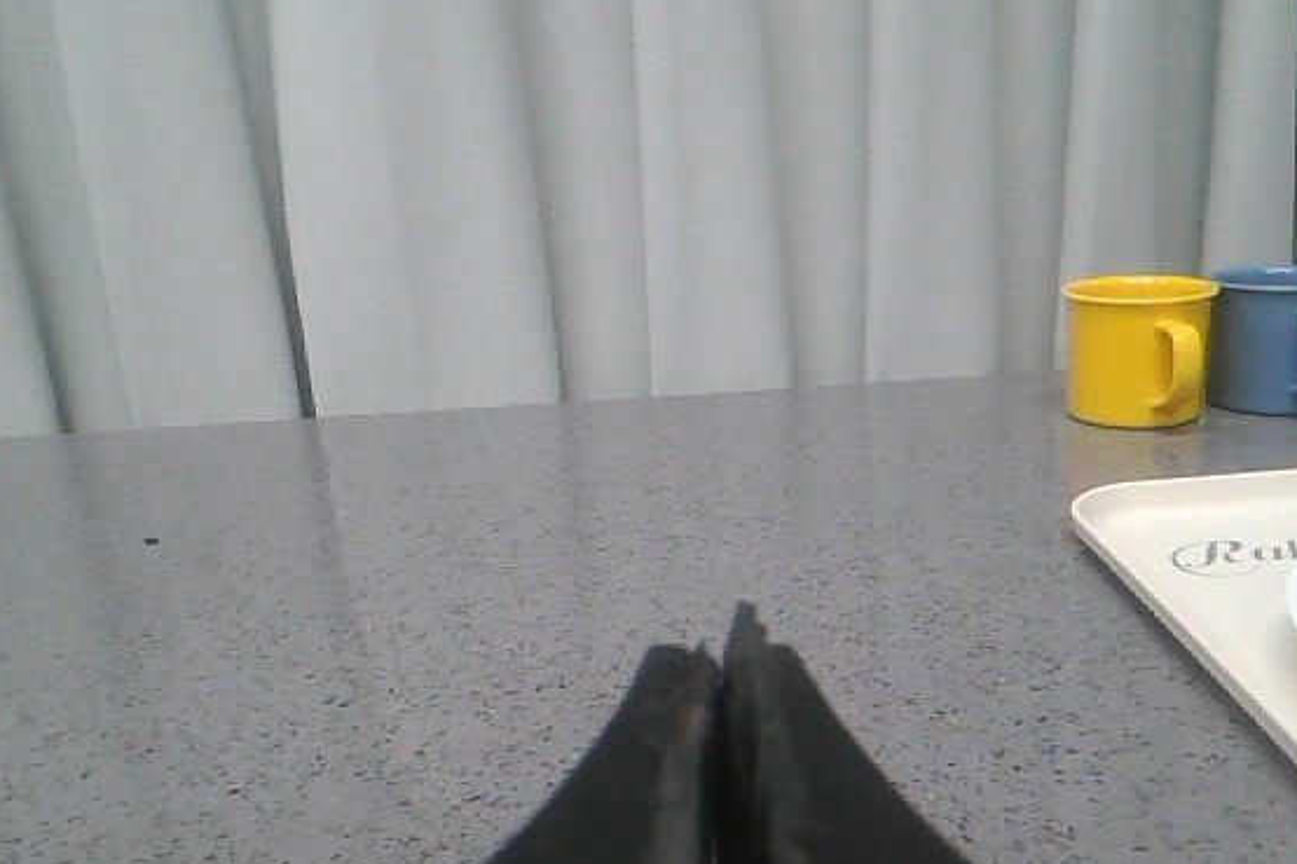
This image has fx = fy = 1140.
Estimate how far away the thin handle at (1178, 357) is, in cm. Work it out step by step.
Real size ≈ 4.5 cm
Endpoints: (1174, 408), (1182, 321)
Apparent size = √((1182 - 1174)² + (408 - 321)²) = 87 px
Depth = focal length × real size / apparent size = 1140 × 4.5 / 87 = 59.0 cm
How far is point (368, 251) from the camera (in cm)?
68.4
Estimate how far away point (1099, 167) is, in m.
0.677
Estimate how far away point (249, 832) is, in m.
0.297
